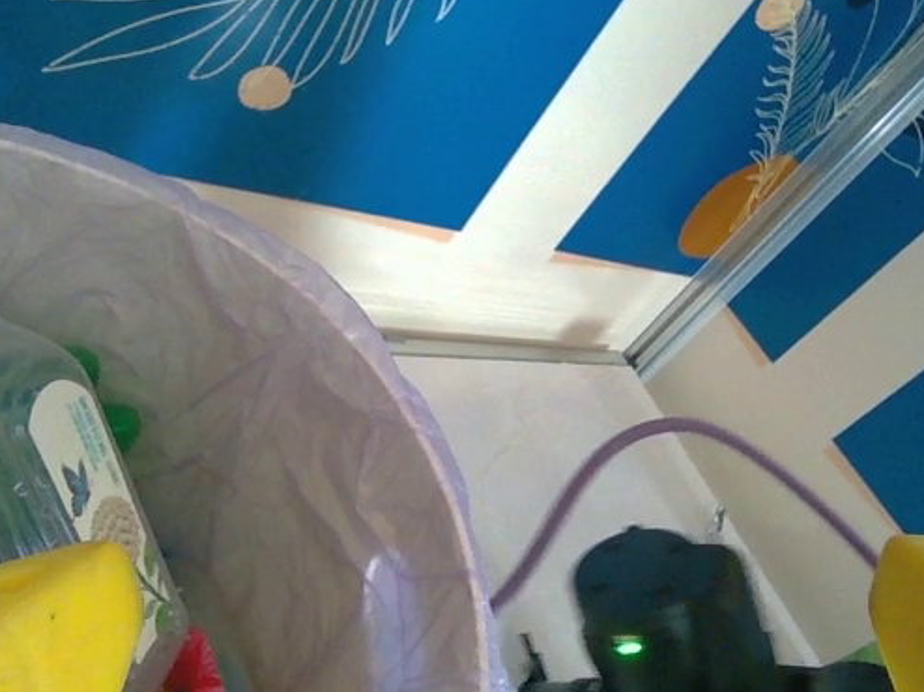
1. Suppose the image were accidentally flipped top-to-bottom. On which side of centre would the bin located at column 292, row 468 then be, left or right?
left
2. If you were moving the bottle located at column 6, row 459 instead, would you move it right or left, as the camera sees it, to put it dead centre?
right
